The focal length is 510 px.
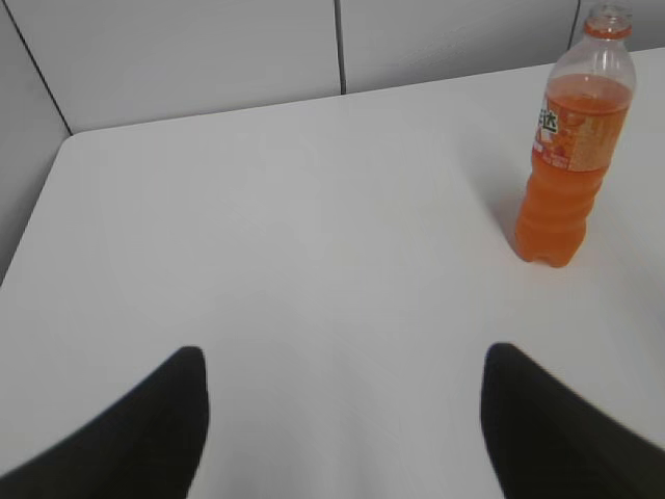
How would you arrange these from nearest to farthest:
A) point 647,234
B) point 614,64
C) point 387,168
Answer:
point 614,64
point 647,234
point 387,168

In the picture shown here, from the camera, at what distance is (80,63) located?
662mm

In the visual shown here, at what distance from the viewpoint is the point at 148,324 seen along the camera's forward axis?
46.5cm

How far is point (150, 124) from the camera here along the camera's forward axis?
0.725 metres

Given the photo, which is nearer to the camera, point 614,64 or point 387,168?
point 614,64

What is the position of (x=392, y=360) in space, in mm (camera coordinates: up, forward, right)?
(-104, 417, 49)

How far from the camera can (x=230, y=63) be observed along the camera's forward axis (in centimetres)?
69.2

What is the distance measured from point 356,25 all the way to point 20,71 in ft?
1.365

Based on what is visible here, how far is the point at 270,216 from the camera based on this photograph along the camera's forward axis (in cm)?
56.2

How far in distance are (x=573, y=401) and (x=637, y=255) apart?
0.451m

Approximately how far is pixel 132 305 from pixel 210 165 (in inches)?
8.78

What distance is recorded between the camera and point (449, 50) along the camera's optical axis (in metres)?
0.728

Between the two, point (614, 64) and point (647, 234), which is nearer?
point (614, 64)

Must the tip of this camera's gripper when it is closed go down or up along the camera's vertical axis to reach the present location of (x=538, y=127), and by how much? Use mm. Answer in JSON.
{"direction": "up", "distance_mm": 122}

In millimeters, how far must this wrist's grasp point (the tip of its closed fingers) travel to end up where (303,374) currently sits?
306

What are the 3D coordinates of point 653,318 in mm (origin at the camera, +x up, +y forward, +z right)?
(-71, 424, 263)

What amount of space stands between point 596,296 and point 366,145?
32.1 centimetres

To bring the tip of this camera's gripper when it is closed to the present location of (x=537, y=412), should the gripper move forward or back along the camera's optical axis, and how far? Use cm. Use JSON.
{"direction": "back", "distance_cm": 2.9}

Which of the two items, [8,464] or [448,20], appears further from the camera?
[448,20]

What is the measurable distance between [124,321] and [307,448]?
0.698ft

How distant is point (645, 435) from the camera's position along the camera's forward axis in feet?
1.167

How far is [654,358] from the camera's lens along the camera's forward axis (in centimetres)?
39.8

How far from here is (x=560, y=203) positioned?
17.20 inches

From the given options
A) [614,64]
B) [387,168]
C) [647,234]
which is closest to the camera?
[614,64]

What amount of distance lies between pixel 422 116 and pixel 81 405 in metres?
0.513

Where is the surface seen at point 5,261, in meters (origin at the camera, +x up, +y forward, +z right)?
(-0.031, 0.553, -0.351)

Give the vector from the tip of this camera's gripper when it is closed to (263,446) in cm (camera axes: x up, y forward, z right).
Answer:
(-12.0, 25.4, -5.3)
